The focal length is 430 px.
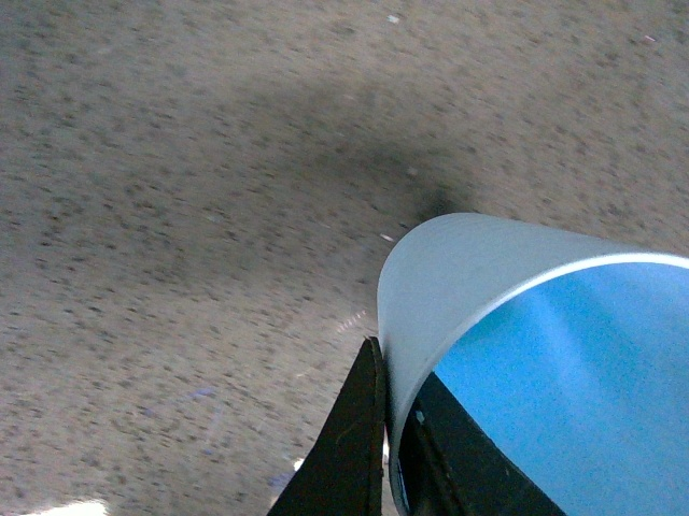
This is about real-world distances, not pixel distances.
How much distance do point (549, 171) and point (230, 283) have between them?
13.9cm

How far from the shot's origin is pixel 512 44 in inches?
6.99

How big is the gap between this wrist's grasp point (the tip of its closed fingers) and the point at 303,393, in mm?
75

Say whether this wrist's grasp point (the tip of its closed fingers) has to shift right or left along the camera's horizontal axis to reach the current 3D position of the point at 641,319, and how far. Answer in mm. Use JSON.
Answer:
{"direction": "right", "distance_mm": 67}

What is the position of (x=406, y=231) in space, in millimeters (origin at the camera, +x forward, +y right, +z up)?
(171, 25, 13)

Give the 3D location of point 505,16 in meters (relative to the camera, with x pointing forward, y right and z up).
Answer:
(0.177, 0.067, 0.103)

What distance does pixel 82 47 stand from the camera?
150mm

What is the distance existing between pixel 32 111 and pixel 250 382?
0.403 ft

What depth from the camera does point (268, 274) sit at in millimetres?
163

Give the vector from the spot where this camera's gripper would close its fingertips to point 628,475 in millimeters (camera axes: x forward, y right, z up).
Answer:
(1, 59, -30)

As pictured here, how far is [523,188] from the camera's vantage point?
0.179 meters

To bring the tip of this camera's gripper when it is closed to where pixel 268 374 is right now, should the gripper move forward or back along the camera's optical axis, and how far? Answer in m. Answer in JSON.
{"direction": "forward", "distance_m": 0.062}

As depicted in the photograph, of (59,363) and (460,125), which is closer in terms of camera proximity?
(59,363)

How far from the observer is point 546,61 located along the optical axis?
7.08 inches

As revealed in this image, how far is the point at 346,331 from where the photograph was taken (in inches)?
6.62

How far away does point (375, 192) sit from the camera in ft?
0.554

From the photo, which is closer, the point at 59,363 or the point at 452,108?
the point at 59,363

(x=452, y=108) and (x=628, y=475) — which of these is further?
(x=452, y=108)

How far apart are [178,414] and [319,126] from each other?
12.1 centimetres

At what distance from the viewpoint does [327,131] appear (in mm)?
165

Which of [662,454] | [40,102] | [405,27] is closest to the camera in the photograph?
[662,454]

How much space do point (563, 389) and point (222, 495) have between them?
0.127 metres

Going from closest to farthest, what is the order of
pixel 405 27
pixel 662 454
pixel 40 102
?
pixel 662 454 < pixel 40 102 < pixel 405 27

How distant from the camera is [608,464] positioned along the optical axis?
107mm

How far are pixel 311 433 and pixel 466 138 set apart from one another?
13.3 cm

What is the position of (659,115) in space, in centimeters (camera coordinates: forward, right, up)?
(18.9, 14.0, 6.6)

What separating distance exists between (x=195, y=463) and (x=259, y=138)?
0.409 ft
